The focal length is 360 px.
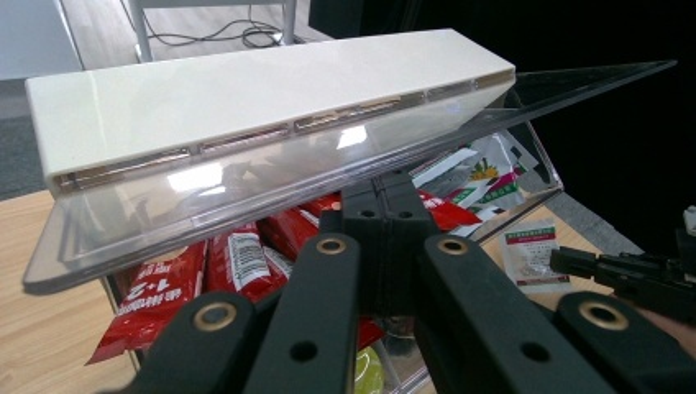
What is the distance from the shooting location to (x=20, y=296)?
0.324 metres

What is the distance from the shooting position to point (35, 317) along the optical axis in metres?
0.314

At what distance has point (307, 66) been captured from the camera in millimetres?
197

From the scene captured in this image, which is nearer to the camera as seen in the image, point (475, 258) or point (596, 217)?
point (475, 258)

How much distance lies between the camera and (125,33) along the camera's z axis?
184.4 cm

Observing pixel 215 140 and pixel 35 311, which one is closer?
pixel 215 140

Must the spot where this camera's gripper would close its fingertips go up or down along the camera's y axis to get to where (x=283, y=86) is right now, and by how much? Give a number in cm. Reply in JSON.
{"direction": "up", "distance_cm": 6.3}

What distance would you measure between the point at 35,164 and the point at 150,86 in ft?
4.528

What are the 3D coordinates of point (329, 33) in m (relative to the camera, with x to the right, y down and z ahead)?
(-0.106, -0.915, 1.985)

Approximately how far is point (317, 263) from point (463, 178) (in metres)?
0.170

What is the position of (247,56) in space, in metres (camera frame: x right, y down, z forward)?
(-0.054, -0.075, 0.190)

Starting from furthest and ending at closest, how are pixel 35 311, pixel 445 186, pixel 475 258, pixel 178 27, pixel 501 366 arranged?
pixel 178 27, pixel 35 311, pixel 445 186, pixel 475 258, pixel 501 366

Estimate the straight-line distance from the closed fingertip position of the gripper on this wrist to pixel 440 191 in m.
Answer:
0.106

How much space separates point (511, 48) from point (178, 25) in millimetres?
1780

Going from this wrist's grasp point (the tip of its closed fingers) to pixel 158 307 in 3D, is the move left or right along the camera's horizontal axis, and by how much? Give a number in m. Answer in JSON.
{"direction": "left", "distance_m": 0.066}

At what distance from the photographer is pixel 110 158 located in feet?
0.398

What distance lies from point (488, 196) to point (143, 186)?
0.639ft

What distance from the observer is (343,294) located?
0.062 metres

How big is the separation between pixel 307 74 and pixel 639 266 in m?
0.386

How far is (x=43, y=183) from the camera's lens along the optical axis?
1122 millimetres

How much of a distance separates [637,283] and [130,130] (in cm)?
41.8

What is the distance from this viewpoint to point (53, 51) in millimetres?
1374

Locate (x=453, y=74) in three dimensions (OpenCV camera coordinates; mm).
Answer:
(67, -78, 225)

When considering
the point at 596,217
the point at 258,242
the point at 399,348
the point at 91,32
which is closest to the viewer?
the point at 258,242

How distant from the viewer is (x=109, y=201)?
10.2 centimetres

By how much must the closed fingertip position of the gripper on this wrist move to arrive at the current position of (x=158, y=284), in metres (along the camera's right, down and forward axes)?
(-0.071, 0.021, 0.001)

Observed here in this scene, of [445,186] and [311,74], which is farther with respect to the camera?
[445,186]
